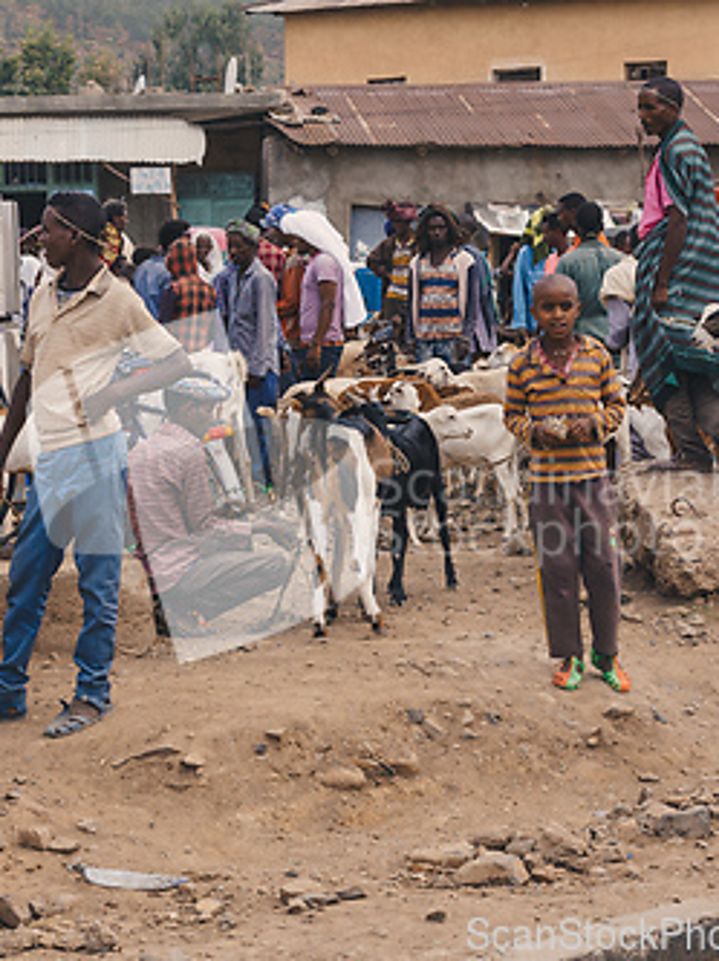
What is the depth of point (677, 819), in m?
5.469
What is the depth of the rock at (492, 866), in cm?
493.2
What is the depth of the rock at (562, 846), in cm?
517.2
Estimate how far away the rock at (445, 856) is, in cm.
509.8
